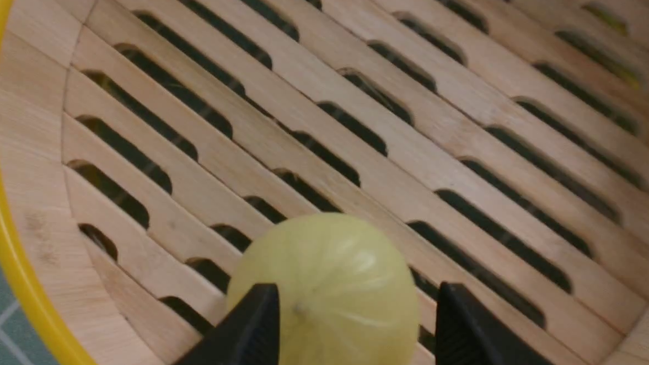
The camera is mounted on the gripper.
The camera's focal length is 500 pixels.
How far off is the steamer basket at (31,166) from the spot at (552,314)?
Options: 3.7 inches | 6.9 inches
=> 6.9 inches
How far apart are the spot at (69,205) and the spot at (331,15) in real space, point to point?
Options: 3.1 inches | 4.6 inches
=> 4.6 inches
Check whether the distance from the camera to the steamer basket at (31,166) exceeds 15 inches.
Options: No | Yes
=> No
Can you tell how far the spot at (331,15) is from the camera?
Options: 14.5 inches | 7.6 inches
=> 7.6 inches
Compared with the spot at (311,361), is the spot at (69,205) farther from the camera?
Options: Yes | No
=> Yes
What's the depth of the spot at (160,95) in this frame?
Options: 4.1 inches | 7.3 inches
=> 7.3 inches
The spot at (420,108) closer than the spot at (552,314)?
Options: No | Yes
=> No
Determine the distance from the spot at (311,361) to the spot at (160,95).
Options: 4.3 inches | 2.4 inches | 1.3 inches | 8.0 inches
=> 4.3 inches
